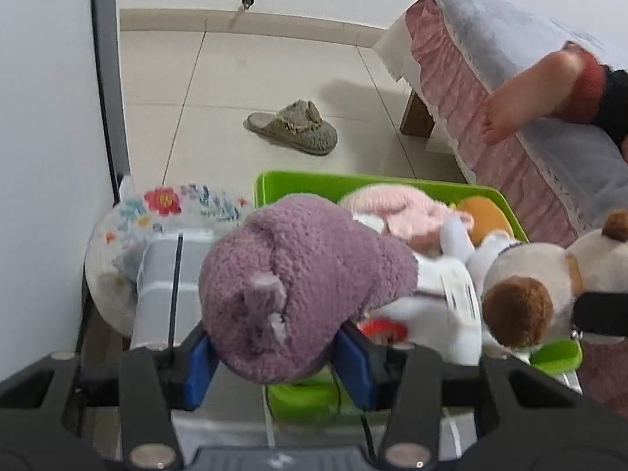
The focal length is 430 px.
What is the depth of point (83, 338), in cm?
50.2
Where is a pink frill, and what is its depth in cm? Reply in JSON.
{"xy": [455, 81], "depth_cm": 81.8}
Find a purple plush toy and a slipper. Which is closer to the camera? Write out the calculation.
Purple plush toy: at (299, 285), depth ≈ 12.1 cm
Slipper: at (293, 126), depth ≈ 105.7 cm
Comparison: 12.1 < 105.7
Answer: purple plush toy
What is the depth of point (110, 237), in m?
0.538
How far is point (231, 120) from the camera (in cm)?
109.3
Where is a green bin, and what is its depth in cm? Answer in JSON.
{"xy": [554, 352], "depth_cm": 29.5}
